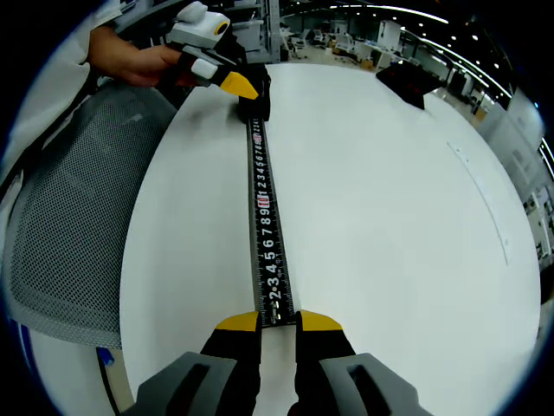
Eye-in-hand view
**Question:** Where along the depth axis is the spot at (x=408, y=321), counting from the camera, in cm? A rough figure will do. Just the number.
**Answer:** 11

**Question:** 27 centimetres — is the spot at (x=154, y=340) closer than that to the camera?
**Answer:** yep

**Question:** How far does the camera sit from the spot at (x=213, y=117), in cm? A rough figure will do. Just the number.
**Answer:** 27

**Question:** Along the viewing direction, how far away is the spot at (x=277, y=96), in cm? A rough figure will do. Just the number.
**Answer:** 29

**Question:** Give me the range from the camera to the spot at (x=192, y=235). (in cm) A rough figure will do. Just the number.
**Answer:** 16

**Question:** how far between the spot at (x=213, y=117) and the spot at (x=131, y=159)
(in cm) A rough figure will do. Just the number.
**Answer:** 16

